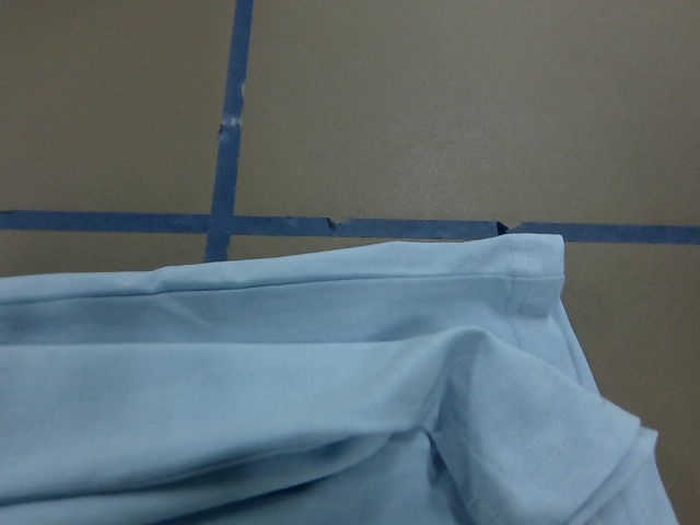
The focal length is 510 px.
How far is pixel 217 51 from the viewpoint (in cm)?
27.7

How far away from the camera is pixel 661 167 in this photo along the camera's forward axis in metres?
0.26

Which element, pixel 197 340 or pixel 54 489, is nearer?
pixel 54 489

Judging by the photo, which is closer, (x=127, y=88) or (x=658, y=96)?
(x=127, y=88)

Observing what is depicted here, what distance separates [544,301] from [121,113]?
218mm

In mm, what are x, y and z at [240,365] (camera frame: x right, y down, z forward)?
(-40, 38, 183)

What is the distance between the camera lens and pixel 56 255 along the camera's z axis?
0.686 ft

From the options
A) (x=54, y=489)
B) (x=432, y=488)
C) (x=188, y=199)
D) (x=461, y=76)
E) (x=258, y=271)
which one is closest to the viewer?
(x=54, y=489)

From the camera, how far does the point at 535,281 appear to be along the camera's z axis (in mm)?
211

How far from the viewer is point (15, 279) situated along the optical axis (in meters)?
0.19

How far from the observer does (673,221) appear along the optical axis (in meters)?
0.24

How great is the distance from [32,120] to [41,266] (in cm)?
8.4

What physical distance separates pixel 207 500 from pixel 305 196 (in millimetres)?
132

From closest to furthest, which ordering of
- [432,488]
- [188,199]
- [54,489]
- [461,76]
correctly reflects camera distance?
[54,489]
[432,488]
[188,199]
[461,76]

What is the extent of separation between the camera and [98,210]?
22.2 centimetres

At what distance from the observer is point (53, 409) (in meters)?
0.17

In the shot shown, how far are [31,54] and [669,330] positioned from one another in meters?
0.34

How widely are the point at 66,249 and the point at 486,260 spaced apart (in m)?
0.18

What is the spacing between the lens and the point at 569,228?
0.24m

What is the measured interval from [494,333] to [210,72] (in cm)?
19.6

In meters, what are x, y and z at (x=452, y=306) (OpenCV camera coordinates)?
(0.041, 0.019, 0.208)

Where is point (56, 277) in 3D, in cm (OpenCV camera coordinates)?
(-11.4, 0.6, 19.5)

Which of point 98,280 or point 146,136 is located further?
point 146,136
